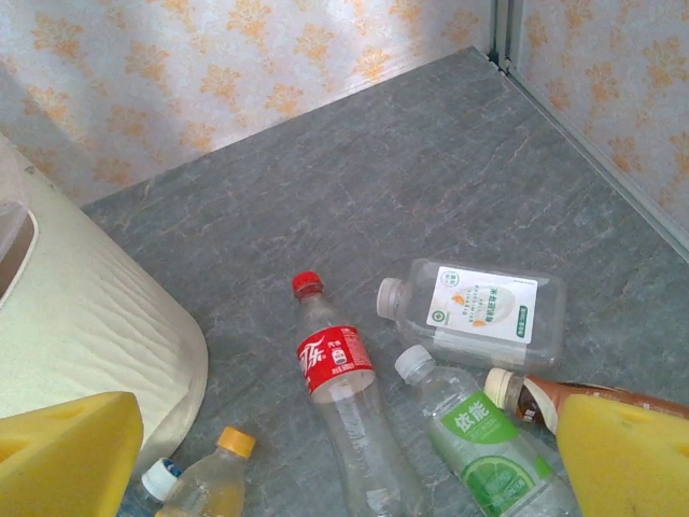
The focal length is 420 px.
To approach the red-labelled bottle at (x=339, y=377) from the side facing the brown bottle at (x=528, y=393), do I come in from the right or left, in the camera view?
right
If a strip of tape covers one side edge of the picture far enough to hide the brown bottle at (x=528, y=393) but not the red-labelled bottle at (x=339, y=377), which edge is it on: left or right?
right
